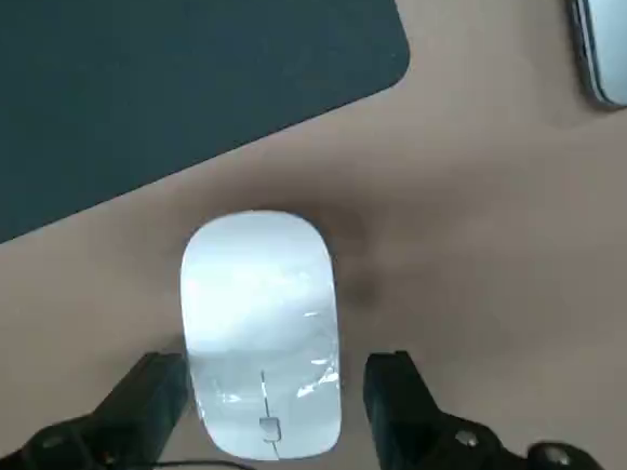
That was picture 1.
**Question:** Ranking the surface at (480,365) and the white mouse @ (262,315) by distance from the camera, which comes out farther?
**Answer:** Farther: the surface at (480,365)

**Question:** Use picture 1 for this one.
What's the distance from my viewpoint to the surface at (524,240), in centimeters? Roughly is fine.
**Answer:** Looks like 16 cm.

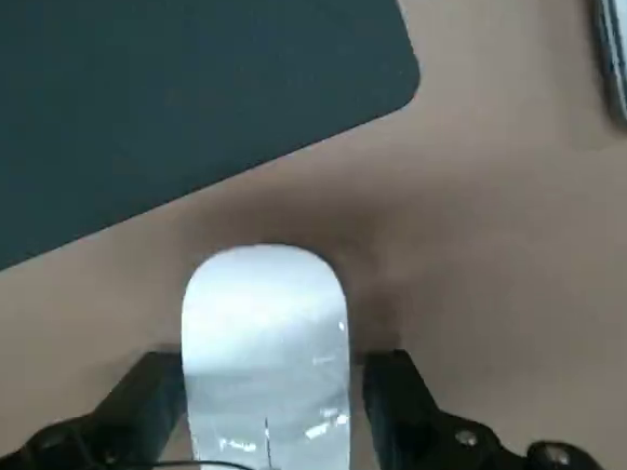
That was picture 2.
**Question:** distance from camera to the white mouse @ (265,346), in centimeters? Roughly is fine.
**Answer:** Roughly 14 cm from the viewpoint.

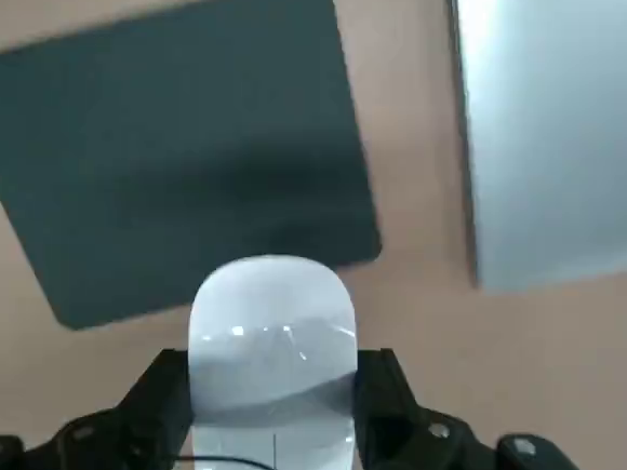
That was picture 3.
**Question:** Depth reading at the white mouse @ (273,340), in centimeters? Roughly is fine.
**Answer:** It's about 13 cm away.

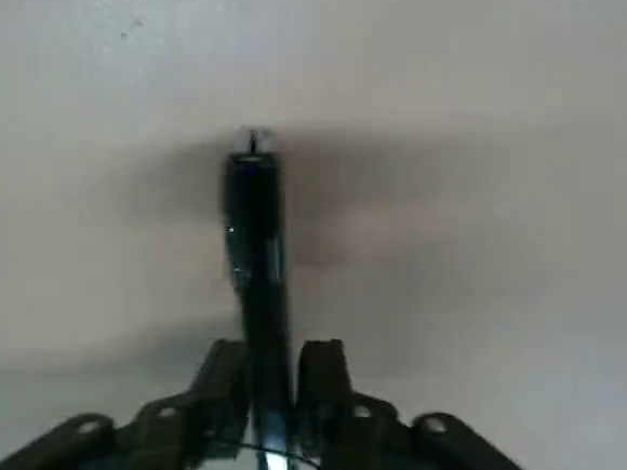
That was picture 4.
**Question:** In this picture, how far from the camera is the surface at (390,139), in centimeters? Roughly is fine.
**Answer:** Around 17 cm.

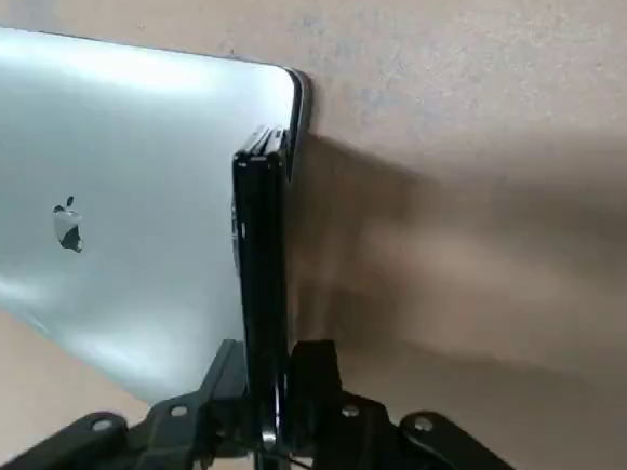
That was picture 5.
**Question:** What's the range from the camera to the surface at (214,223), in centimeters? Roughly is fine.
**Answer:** I'd estimate 20 cm.

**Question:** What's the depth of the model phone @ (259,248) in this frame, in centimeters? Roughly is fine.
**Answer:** Roughly 10 cm.

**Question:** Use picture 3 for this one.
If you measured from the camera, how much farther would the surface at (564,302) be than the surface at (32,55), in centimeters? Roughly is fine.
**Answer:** It's 6 cm farther away.

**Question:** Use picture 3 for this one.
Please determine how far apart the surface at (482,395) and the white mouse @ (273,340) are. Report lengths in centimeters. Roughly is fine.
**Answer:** Approximately 22 cm.

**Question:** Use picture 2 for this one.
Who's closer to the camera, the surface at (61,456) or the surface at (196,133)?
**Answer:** The surface at (61,456).

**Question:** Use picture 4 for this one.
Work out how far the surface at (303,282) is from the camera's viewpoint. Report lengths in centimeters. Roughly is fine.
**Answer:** Around 19 cm.

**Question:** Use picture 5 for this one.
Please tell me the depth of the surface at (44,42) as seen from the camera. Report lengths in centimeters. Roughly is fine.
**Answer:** About 23 cm from the camera.

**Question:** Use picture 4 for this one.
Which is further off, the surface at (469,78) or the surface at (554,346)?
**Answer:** It's the surface at (554,346).

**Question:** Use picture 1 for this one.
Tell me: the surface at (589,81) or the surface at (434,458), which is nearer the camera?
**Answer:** It looks like the surface at (434,458) is nearer.

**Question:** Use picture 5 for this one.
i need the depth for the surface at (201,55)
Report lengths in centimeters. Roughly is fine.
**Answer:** That's 18 cm.

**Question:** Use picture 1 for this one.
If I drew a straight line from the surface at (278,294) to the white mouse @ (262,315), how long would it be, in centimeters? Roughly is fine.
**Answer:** Around 1 cm.

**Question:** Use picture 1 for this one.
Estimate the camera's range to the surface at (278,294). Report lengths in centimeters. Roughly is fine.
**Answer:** Roughly 15 cm.

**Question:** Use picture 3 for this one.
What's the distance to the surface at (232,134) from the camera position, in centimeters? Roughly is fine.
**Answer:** Looks like 23 cm.

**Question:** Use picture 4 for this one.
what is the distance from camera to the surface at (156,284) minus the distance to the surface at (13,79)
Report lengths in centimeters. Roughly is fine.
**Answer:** It's 3 cm farther away.

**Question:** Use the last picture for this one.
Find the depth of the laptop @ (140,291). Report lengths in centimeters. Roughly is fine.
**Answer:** About 24 cm.

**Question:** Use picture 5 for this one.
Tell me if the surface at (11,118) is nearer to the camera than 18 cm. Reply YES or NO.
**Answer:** NO

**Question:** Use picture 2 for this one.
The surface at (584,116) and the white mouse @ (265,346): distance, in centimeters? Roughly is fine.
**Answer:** Roughly 13 cm in a straight line.

